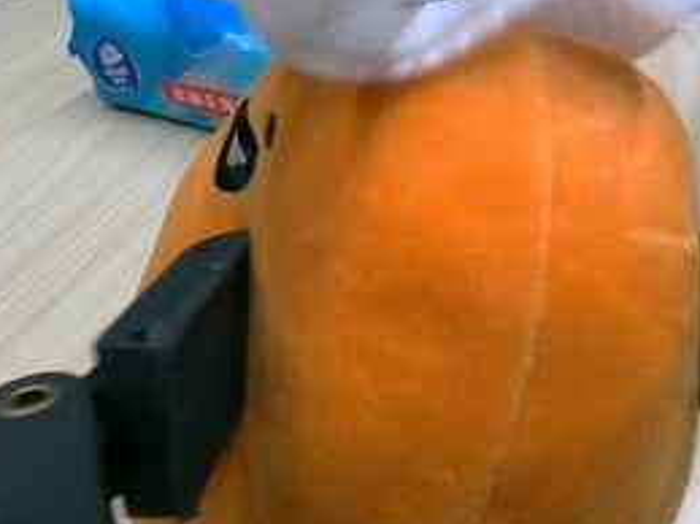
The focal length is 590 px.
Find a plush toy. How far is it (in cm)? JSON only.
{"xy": [455, 190], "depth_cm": 6.9}
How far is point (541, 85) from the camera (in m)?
0.074
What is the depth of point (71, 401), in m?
0.060
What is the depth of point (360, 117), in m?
0.074
